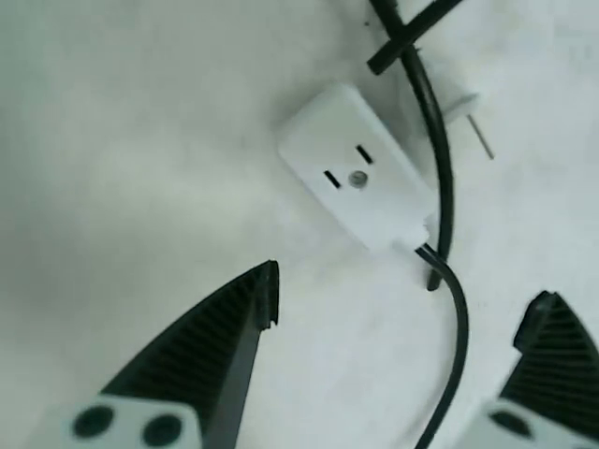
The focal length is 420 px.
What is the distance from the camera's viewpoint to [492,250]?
15.9 cm

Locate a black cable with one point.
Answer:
(440,179)

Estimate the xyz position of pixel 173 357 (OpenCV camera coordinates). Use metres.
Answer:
(-0.029, 0.028, 0.090)

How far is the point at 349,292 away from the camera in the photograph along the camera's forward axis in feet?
0.55

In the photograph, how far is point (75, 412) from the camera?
7.2 cm

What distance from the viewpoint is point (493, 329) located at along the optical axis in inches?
6.88

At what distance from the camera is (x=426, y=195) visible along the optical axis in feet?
0.43

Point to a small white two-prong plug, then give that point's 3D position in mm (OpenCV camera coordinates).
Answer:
[465, 111], at (51, -37, 138)

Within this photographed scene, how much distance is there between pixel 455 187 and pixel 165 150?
3.98 inches

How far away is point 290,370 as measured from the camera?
7.19 inches

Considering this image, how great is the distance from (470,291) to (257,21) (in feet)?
0.41

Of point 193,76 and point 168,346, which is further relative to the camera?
point 193,76

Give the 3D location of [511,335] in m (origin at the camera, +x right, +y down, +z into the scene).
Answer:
(0.084, 0.046, 0.176)

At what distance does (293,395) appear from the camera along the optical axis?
0.620ft

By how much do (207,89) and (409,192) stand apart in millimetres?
72

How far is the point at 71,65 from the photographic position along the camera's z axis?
13.2 centimetres

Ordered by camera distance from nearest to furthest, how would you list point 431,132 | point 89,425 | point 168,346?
1. point 89,425
2. point 168,346
3. point 431,132

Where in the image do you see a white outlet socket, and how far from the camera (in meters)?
[360,179], 0.129 meters

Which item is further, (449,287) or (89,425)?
(449,287)

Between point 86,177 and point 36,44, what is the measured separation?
43 millimetres
